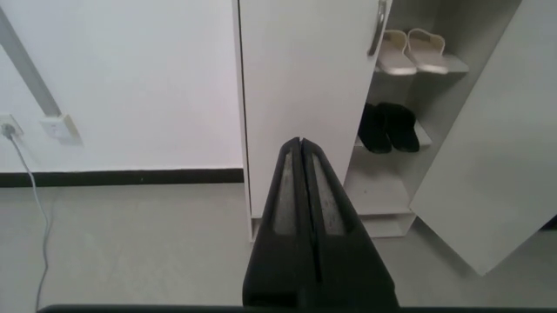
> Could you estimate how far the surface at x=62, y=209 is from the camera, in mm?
Its depth is about 954 mm.
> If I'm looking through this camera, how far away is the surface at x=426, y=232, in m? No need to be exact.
0.95 m, roughly.
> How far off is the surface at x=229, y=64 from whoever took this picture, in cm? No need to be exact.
About 76 cm from the camera.
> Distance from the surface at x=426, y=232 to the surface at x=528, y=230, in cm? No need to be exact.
About 40 cm.
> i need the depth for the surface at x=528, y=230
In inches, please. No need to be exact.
The camera is 22 in from the surface at x=528, y=230.
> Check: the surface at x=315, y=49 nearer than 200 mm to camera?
nope
